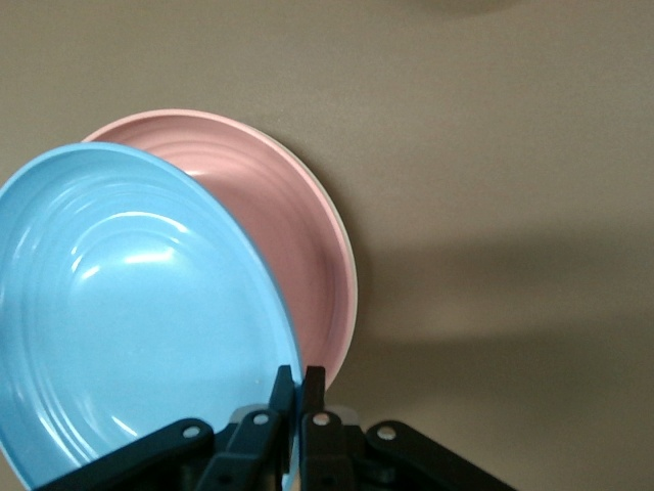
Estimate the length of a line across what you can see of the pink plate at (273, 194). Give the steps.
Physical size ≈ 15.5 cm
Edge pixels: (153, 111), (355, 316)
Size in pixels = √((355 - 153)² + (316 - 111)²) = 288 px
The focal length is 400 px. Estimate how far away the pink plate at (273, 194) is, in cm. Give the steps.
Distance = focal length · physical size / size in pixels = 400 · 15.5 / 288 = 21.5 cm
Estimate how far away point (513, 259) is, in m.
0.222
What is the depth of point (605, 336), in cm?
21.7
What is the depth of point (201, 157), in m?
0.231
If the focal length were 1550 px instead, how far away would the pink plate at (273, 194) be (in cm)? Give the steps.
Distance = focal length · physical size / size in pixels = 1550 · 15.5 / 288 = 83.4 cm
